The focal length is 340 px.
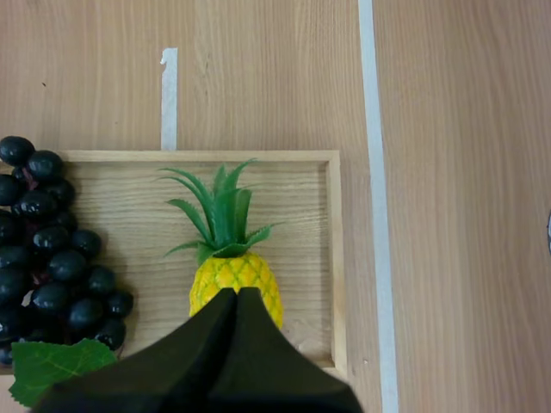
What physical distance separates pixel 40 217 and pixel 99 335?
86mm

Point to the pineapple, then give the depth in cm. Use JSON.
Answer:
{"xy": [234, 274], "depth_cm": 19.4}

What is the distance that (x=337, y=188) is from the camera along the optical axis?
0.782 feet

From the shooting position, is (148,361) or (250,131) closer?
(148,361)

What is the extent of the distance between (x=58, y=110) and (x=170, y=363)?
27.6 centimetres

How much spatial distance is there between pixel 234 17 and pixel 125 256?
0.211 metres

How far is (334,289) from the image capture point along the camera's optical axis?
0.760 feet

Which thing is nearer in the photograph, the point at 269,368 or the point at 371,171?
the point at 269,368

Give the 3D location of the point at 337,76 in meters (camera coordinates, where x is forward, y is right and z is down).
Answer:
(0.272, 0.048, -0.109)

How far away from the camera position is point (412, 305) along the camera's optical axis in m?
0.256

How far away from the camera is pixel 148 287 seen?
24.3 cm

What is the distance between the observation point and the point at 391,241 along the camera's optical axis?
0.853 ft

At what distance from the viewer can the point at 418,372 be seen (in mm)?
251

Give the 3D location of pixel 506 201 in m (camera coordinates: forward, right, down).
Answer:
(0.265, 0.184, -0.007)

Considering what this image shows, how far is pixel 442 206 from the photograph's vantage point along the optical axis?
0.264 m

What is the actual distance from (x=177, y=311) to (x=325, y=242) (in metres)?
0.120

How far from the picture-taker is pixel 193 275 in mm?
245
